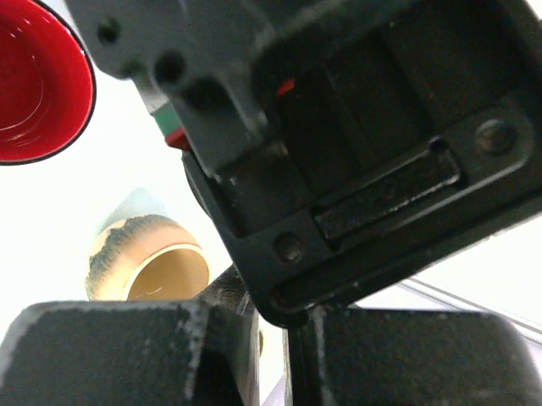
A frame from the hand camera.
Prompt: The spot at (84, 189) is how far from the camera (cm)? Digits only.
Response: 28.5

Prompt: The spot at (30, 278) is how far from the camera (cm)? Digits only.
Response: 27.3

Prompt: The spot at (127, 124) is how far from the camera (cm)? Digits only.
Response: 29.8

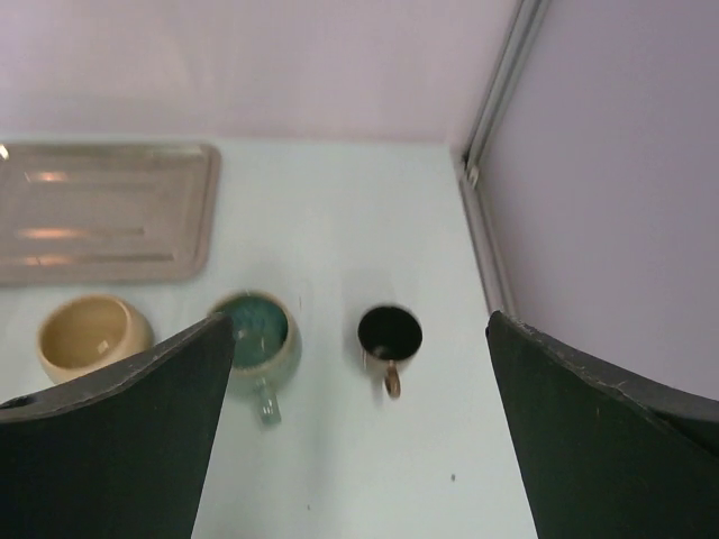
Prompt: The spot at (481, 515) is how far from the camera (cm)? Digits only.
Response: 43.7

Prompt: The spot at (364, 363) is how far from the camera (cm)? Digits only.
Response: 48.4

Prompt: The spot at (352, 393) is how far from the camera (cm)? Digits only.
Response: 49.8

